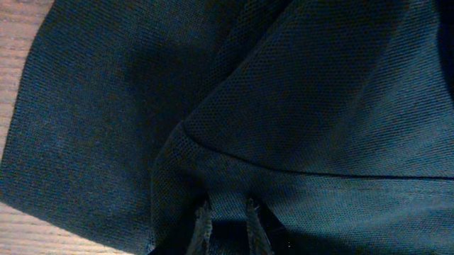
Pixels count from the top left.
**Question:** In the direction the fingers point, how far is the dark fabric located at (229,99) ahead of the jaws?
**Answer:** 1.1cm

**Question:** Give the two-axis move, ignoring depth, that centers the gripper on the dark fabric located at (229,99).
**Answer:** 0.1cm to the right; 4.4cm up

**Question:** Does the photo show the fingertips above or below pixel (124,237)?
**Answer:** above

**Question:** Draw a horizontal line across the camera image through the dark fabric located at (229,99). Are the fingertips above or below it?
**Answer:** below

